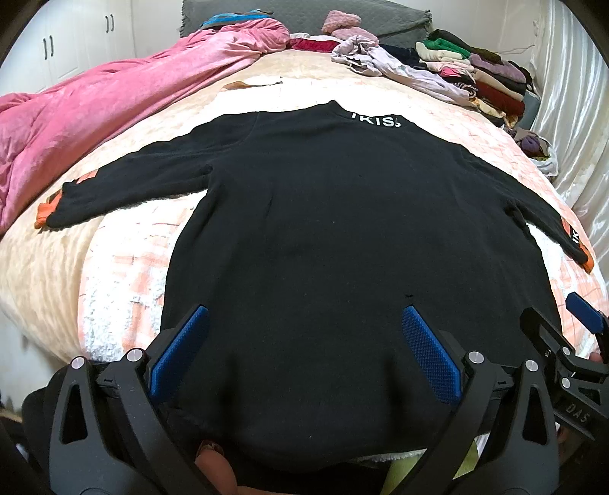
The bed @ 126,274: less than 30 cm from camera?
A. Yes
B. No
A

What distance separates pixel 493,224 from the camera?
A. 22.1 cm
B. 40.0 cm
A

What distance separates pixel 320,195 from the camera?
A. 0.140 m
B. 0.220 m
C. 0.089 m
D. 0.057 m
B

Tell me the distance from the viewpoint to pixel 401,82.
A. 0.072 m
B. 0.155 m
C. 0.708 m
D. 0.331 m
C

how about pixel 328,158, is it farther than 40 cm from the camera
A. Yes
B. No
B

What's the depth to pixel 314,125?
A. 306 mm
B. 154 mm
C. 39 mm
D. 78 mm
A

